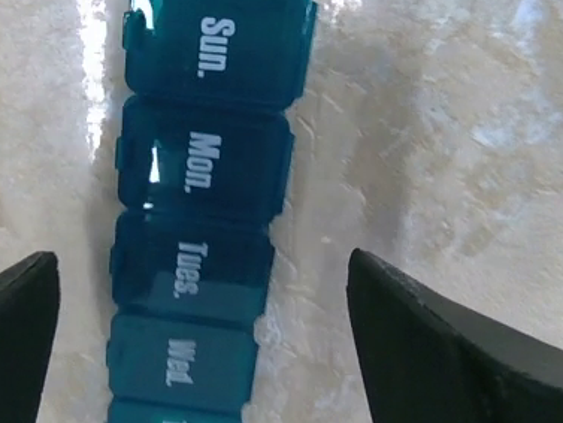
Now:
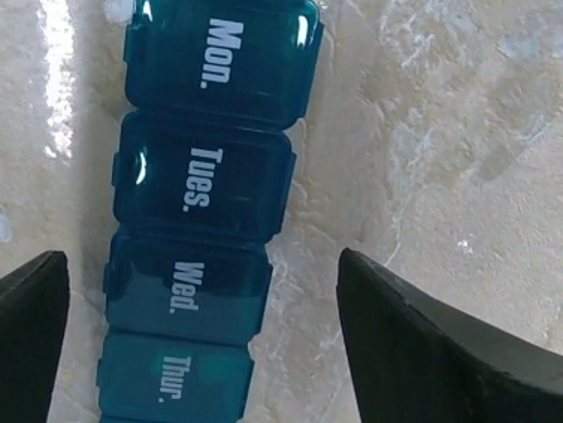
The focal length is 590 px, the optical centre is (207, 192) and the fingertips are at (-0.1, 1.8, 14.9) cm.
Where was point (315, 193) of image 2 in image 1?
[304, 269]
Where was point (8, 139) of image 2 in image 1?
[21, 223]
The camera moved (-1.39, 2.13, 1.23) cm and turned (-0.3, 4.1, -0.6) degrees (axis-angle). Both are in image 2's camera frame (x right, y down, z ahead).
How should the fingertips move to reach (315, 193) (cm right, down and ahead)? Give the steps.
Same point in image 1: (304, 269)
Lens distortion: small
Corrected for the turn = (304, 269) rotated by (0.3, -4.1, 0.6) degrees = (260, 266)
Parallax in y = 266 - 193 = 73 px
Pixels from centre = 266 - 192 = 74 px
Depth = (focal length * move down - pixels from centre * move ahead) / parallax = (590 * 2.13 - 74 * 1.23) / 73 = (1256.7 - 91.02) / 73 = 1165.68 / 73 = 16.0 cm
Right of the camera = (x - centre x) * depth / focal length = (315 - 207) * 16.0 / 590 = 2.9 cm
Down from the camera = (y - centre y) * depth / focal length = (193 - 192) * 16.0 / 590 = 0.0 cm
From the fingertips = (right, down, depth) - fingertips = (2.9, 0.0, 16.0) - (-0.1, 1.8, 14.9) = (3.0, -1.8, 1.1) cm
Between the fingers? no
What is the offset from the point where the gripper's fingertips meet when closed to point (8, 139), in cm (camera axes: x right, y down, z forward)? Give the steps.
Same point in image 1: (21, 223)
Lens distortion: small
Corrected for the turn = (21, 223) rotated by (0.3, -4.1, 0.6) degrees = (-27, 218)
Parallax in y = 218 - 139 = 79 px
Pixels from centre = 218 - 192 = 26 px
Depth = (focal length * move down - pixels from centre * move ahead) / parallax = (590 * 2.13 - 26 * 1.23) / 79 = (1256.7 - 31.98) / 79 = 1224.72 / 79 = 15.5 cm
Right of the camera = (x - centre x) * depth / focal length = (8 - 207) * 15.5 / 590 = -5.2 cm
Down from the camera = (y - centre y) * depth / focal length = (139 - 192) * 15.5 / 590 = -1.4 cm
From the fingertips = (right, down, depth) - fingertips = (-5.2, -1.4, 15.5) - (-0.1, 1.8, 14.9) = (-5.1, -3.2, 0.6) cm
Between the fingers? no
